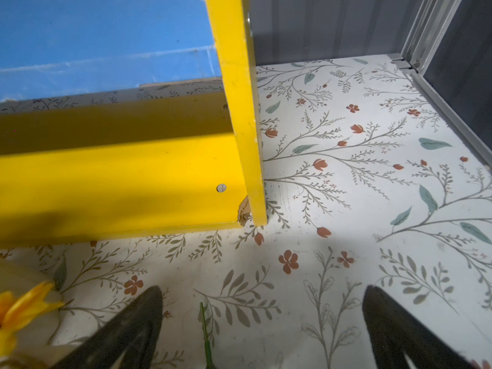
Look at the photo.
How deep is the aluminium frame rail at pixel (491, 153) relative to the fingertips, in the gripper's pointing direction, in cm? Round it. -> 19 centimeters
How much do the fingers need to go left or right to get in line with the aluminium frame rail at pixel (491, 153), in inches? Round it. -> 11 inches right
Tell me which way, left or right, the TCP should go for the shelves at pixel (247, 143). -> Left
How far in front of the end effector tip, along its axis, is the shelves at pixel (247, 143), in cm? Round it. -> 5 centimeters
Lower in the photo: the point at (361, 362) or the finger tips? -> The point at (361, 362)
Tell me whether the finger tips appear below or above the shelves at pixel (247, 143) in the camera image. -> Below
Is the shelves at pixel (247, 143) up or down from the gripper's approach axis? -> Up
